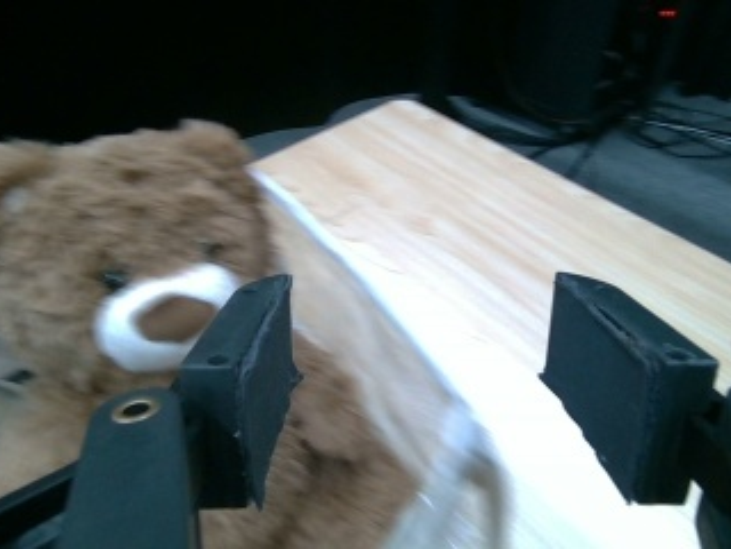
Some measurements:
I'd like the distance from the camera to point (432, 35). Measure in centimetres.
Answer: 160.3 cm
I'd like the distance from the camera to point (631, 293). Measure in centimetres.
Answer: 45.0 cm
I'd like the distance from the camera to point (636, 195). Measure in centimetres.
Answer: 158.6 cm
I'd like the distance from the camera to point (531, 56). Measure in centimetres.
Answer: 168.8 cm
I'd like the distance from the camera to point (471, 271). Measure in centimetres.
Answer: 48.4 cm
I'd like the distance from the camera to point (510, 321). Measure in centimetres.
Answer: 43.8 cm
